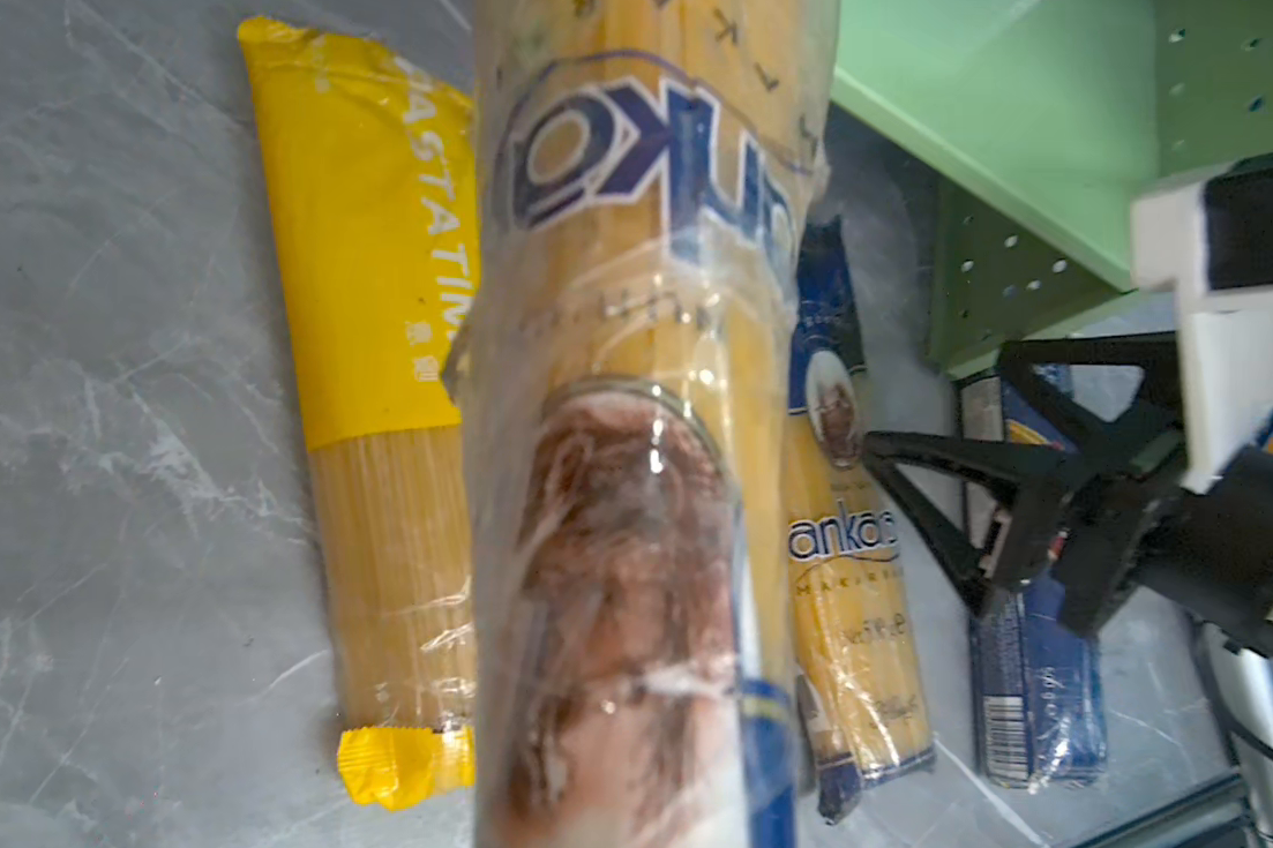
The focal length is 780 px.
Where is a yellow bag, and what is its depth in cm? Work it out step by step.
Pixel: (362, 129)
Edge pixels: (350, 37), (452, 787)
Apparent size = √((452 − 350)² + (787 − 37)²) = 757 px
Physical size ≈ 26.4 cm
Distance from the camera = focal length × physical size / apparent size = 780 × 26.4 / 757 = 27.2 cm
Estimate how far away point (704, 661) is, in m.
0.069
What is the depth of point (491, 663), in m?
0.072
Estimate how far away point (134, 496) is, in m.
0.265
